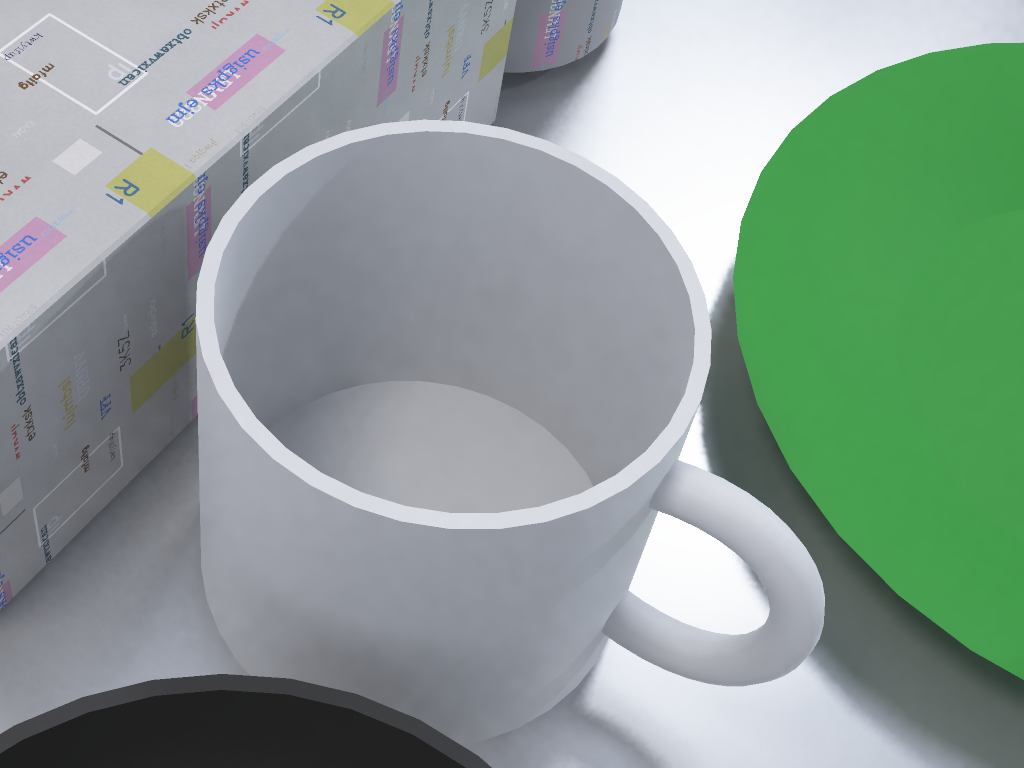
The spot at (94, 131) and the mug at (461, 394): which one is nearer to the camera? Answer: spot at (94, 131)
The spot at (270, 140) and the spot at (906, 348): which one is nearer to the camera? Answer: spot at (270, 140)
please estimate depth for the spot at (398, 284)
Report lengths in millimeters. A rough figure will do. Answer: 363
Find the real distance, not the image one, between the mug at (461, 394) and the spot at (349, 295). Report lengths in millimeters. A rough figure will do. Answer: 44
